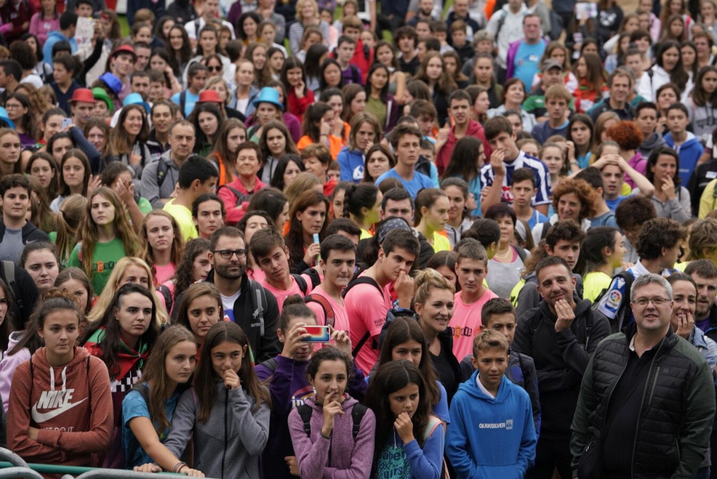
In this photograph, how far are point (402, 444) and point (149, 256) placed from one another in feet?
16.1

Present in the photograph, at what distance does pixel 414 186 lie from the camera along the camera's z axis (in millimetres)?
22891

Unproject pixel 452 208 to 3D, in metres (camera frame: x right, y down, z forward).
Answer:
(0.88, -0.29, 21.80)

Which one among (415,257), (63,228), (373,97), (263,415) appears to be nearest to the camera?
(263,415)

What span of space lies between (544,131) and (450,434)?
50.0 ft

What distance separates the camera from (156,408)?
44.9ft

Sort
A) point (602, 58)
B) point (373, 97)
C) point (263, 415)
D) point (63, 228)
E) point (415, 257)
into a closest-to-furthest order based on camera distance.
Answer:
1. point (263, 415)
2. point (415, 257)
3. point (63, 228)
4. point (373, 97)
5. point (602, 58)

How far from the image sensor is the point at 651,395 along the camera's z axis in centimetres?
1437

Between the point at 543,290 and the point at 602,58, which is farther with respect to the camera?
the point at 602,58

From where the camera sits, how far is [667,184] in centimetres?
2442

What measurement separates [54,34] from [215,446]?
21776 mm

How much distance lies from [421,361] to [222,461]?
5.20 ft

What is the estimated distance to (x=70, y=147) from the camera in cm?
2348

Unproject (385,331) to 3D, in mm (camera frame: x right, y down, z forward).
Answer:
(176, 597, 15016)

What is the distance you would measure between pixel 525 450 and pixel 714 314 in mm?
2704

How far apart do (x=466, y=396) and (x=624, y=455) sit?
108 centimetres

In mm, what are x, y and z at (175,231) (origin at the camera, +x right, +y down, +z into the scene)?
(-1462, -66, 18547)

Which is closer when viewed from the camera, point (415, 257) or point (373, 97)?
point (415, 257)

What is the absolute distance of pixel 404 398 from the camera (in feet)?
45.8

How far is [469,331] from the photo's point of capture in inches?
655

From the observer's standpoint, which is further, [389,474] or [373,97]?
[373,97]

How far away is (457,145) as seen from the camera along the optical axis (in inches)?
988

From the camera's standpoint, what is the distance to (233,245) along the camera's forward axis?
16.0 m
